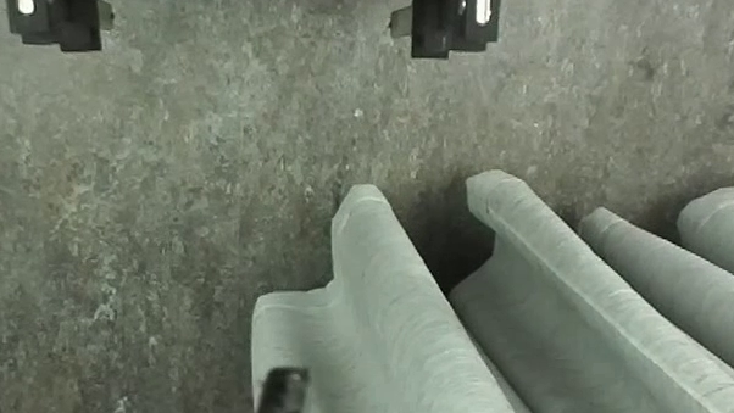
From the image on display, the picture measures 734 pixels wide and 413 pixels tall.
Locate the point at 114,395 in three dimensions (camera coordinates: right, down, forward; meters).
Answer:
(-0.415, 0.311, 1.452)

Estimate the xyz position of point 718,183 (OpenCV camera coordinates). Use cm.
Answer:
(59.5, -3.8, 151.8)

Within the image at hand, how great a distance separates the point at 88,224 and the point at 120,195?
2.67 inches

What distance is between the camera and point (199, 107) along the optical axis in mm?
1381

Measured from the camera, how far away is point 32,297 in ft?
4.604

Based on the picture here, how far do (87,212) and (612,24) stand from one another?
0.873 m

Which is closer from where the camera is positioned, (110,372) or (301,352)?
(301,352)

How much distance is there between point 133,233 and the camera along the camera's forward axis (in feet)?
4.612

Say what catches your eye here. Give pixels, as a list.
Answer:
- curtain (432,391)

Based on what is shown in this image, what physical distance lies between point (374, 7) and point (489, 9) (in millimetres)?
1000

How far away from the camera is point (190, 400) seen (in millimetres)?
1470

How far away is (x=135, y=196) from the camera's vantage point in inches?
54.92

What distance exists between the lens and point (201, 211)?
141.3cm

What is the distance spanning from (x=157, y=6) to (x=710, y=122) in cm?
89.9

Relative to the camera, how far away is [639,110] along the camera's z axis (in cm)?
147.2

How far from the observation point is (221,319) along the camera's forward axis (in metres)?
1.450

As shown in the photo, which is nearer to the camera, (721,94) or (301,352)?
(301,352)
